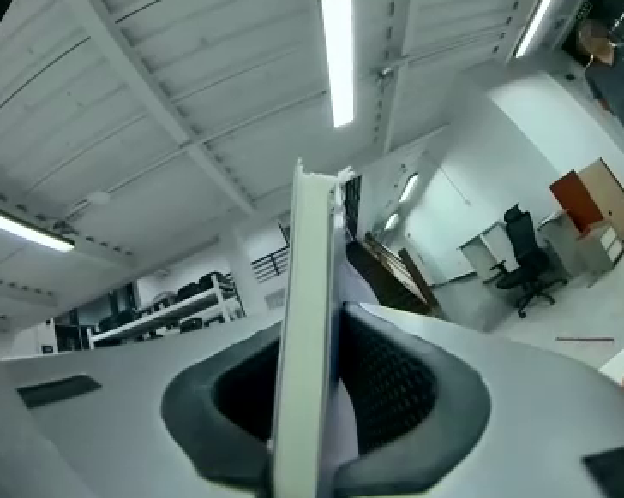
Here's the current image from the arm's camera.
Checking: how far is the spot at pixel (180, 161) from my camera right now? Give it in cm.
233
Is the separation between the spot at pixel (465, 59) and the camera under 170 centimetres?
no
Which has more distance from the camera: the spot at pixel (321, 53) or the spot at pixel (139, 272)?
spot at pixel (139, 272)
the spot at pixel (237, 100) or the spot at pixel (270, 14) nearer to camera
spot at pixel (270, 14)
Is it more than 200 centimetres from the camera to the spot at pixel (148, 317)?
yes
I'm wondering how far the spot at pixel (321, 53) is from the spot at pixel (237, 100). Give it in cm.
82
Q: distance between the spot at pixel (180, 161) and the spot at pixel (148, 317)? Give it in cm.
202
